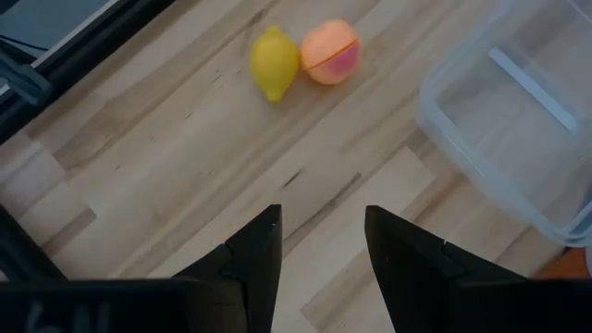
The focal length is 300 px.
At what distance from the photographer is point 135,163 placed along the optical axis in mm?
271

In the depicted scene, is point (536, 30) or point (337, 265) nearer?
point (337, 265)

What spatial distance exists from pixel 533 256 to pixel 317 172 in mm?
217

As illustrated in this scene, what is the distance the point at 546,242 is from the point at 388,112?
0.634 feet

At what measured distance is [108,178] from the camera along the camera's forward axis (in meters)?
0.269

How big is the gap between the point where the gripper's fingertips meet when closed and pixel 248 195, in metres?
0.173

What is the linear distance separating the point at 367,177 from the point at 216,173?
13.9 cm

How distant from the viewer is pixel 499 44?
0.293 meters

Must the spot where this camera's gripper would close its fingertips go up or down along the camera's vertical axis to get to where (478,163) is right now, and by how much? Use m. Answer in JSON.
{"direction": "up", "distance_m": 0.023}

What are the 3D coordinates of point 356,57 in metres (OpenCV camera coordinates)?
(0.049, -0.094, 0.252)

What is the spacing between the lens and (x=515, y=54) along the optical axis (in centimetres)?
29.3

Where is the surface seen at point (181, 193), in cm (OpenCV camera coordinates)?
(-10.5, 2.2, 27.1)

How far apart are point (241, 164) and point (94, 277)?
163 millimetres

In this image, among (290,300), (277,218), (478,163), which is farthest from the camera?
(290,300)

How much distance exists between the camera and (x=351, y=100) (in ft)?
0.930

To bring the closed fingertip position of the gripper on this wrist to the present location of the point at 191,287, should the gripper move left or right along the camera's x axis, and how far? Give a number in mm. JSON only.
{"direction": "left", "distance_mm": 23}

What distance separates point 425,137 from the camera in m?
0.283

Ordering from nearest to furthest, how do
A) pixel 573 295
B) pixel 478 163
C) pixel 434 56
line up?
pixel 573 295 → pixel 478 163 → pixel 434 56

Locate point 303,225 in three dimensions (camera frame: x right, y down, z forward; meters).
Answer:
(0.005, 0.051, 0.273)

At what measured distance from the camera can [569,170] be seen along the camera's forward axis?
0.285 m

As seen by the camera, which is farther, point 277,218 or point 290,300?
point 290,300

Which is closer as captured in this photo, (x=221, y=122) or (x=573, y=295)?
(x=573, y=295)

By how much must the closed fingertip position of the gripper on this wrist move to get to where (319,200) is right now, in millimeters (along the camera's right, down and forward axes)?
(9, 9, 165)

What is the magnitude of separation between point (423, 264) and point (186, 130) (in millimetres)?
252

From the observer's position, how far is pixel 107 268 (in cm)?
26.3

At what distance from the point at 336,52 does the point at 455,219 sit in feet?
0.613

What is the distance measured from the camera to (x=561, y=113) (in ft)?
0.950
